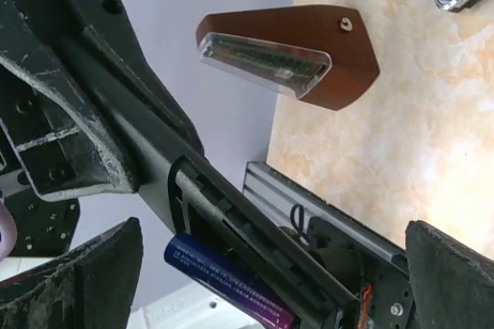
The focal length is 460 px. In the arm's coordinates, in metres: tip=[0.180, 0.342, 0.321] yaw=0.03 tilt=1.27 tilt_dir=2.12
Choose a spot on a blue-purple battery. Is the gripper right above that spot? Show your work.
Blue-purple battery: pixel (243, 290)
Spot straight below the gripper: (273, 229)
Offset right in the image ≈ 0.021 m (measured in the arm's xy plane; from this camera angle, the point appears left of the landing spot)
Offset up in the image ≈ -0.015 m
Image right, in the arm's axes = (cos(yaw), sin(yaw)) = (cos(0.03), sin(0.03)) = (1.000, 0.030)
Image up, in the arm's axes = (-sin(yaw), cos(yaw)) = (-0.030, 1.000)
Move = offset right × image right + offset up × image up = 0.021 × (1.000, 0.030) + (-0.015) × (-0.030, 1.000) = (0.021, -0.014) m
Target = tip + move = (0.180, 0.342) + (0.021, -0.014) = (0.201, 0.328) m
Length of the move = √(0.021² + (-0.014)²) = 0.025 m
Lined up (within 0.02 m)? 0.025 ≥ 0.02, so no
